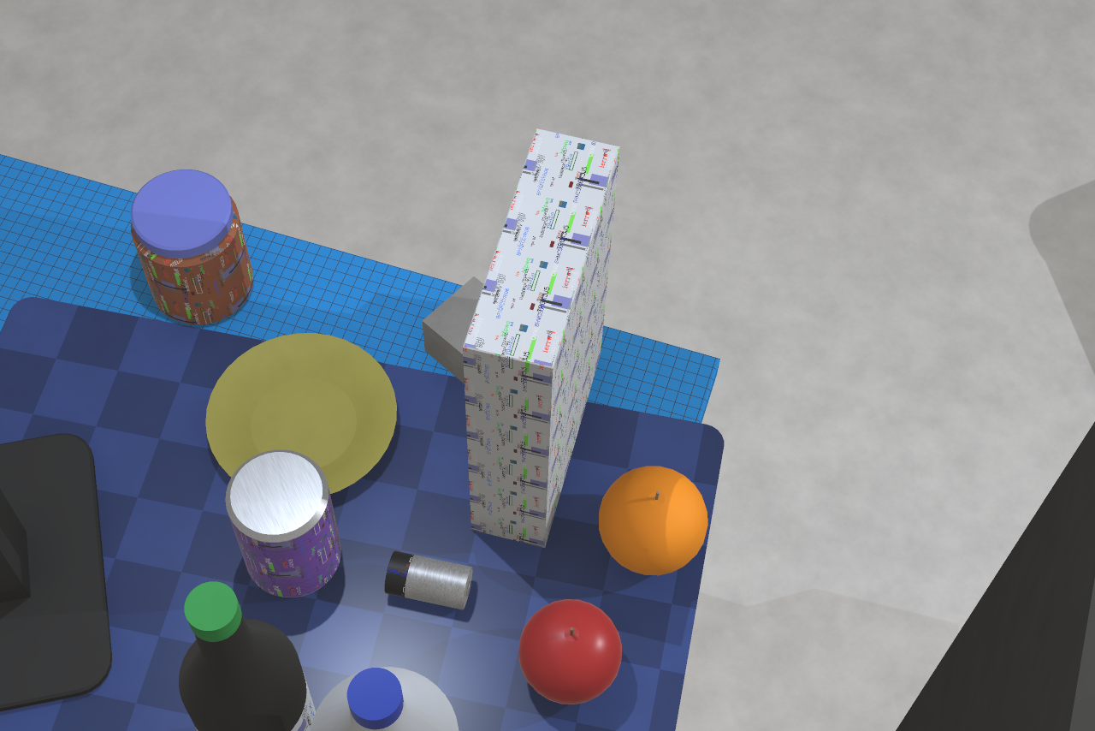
Estimate depth: the plate located at x=304, y=406. Answer in metres.
Its depth is about 1.34 meters.
At what distance from the camera does the point at x=452, y=384 appear, in metres?
The camera is 1.35 meters from the point at x=452, y=384.
how far away is the bottle located at x=239, y=669 from the battery located at x=428, y=579
Answer in metres.
~0.27 meters
From where this photo was taken, how far away is the battery located at x=428, y=579, in metres?
Estimated at 1.23 meters.
Tell which is farther away: the can located at x=284, y=522 or the bottle located at x=239, y=669.
The can.
the depth at the point at x=857, y=177, in metres?
Its depth is about 2.46 meters.
